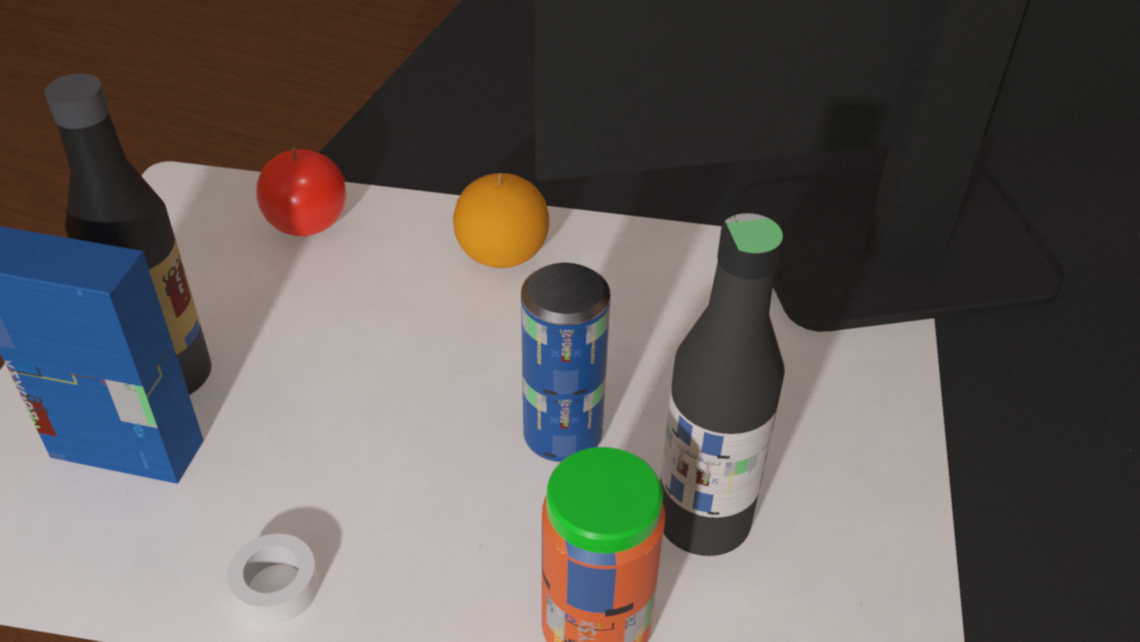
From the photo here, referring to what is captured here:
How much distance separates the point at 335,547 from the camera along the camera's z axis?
0.692m

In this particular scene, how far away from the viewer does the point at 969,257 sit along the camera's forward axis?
2.899ft

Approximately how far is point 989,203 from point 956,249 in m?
0.073

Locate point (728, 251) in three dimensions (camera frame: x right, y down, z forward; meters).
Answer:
(0.077, -0.034, 0.549)

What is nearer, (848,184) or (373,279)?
(373,279)

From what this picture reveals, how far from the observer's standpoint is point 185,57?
7.332ft

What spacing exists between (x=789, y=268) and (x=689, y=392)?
295mm

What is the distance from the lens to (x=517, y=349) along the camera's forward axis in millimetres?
816

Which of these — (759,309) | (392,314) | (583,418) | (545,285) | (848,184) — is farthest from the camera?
(848,184)

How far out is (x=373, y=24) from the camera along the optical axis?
2340mm

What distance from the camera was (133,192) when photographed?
67.5cm

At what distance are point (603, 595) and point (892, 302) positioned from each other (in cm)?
38.1

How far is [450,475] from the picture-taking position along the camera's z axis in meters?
0.734

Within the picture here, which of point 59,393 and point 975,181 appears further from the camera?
point 975,181

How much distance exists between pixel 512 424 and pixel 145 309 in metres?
0.248

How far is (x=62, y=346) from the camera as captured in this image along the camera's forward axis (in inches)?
25.62

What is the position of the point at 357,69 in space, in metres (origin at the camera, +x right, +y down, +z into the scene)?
(-0.414, -0.491, 2.214)
